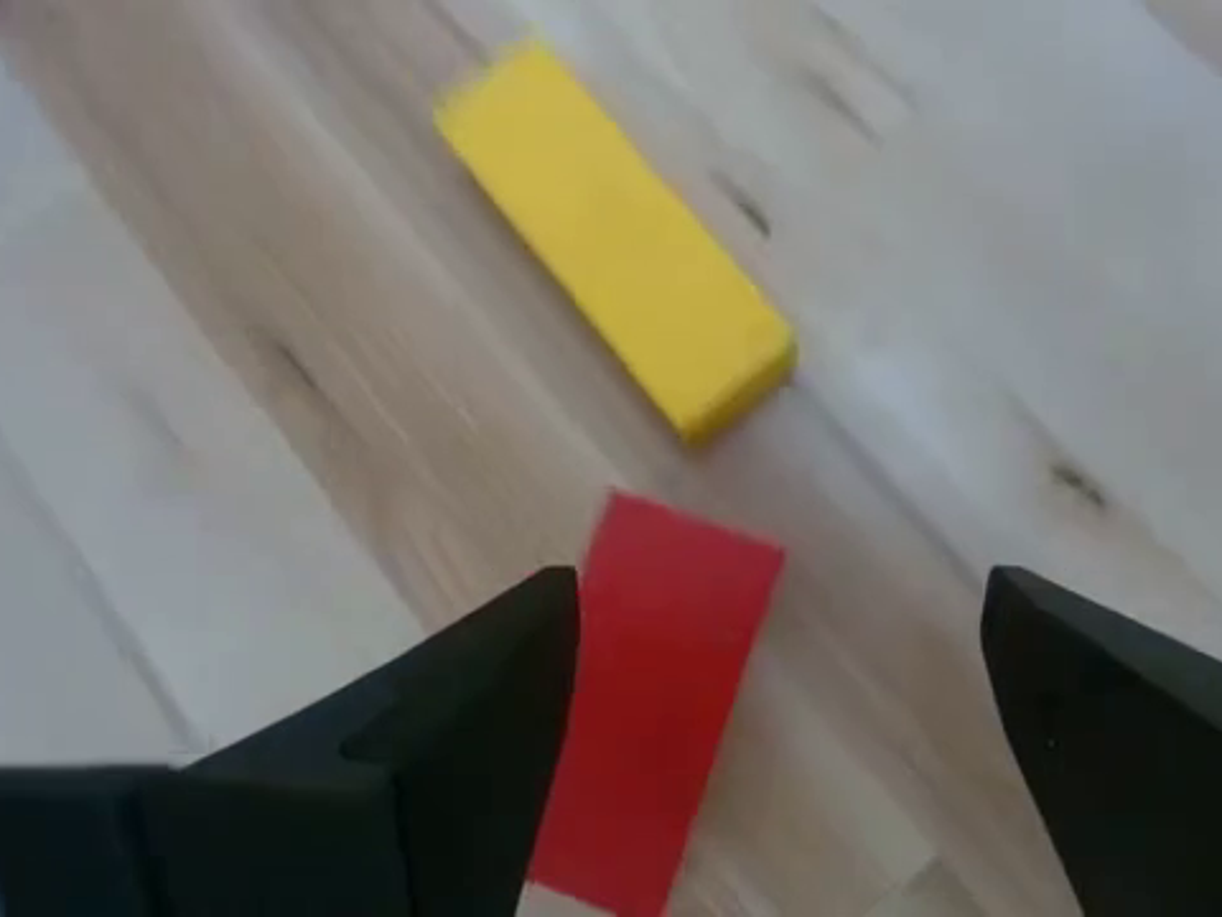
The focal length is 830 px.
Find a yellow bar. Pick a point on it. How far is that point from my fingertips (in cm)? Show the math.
Where the fingertips would meet: at (789, 608), depth ~ 10.9 cm
Yellow bar: at (617, 235), depth ~ 13.7 cm
Forward = object depth - fingertip depth = 13.7 - 10.9 = 2.8 cm
Right of the fingertips ~ -2.6 cm
Down from the fingertips ~ -5.7 cm
Total distance = sqrt(forward**2 + right**2 + down**2) = sqrt(2.8**2 + (-2.6)**2 + (-5.7)**2) = 6.9 cm
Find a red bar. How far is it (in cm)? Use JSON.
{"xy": [645, 701], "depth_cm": 12.0}
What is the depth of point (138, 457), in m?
0.16
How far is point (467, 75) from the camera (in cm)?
16.4
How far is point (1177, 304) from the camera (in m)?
0.14
